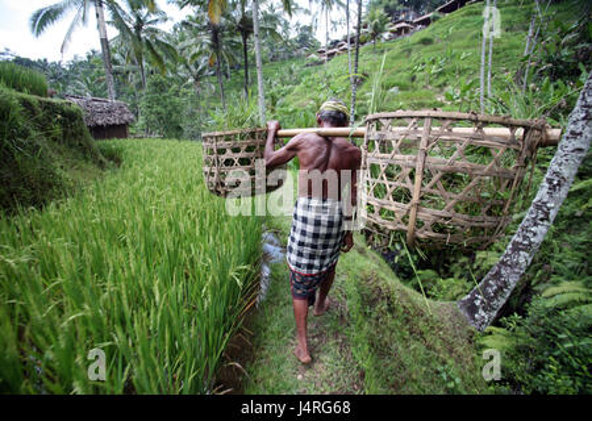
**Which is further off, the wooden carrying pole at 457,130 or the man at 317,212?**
the man

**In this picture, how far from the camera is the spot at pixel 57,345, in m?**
1.042m

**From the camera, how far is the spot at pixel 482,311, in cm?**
210.8cm

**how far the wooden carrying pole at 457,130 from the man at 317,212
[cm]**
81.4cm

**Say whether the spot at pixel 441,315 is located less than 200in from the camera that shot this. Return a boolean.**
true

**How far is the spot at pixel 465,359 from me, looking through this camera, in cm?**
197.6cm

